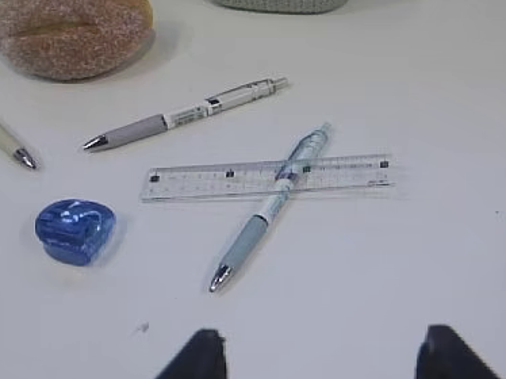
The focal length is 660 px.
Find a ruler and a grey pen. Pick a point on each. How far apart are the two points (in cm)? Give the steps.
Ruler: pixel (338, 172), depth: about 42.8 cm
Grey pen: pixel (245, 94), depth: about 47.3 cm
Gap across the image: about 8.8 cm
Depth gap = 47.3 - 42.8 = 4.5 cm
Straight-line distance = sqrt(gap across the image^2 + depth gap^2) = sqrt(8.8^2 + 4.5^2) = 9.9 cm
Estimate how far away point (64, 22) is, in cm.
45.2
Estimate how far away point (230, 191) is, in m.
0.419
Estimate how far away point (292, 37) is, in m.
0.527
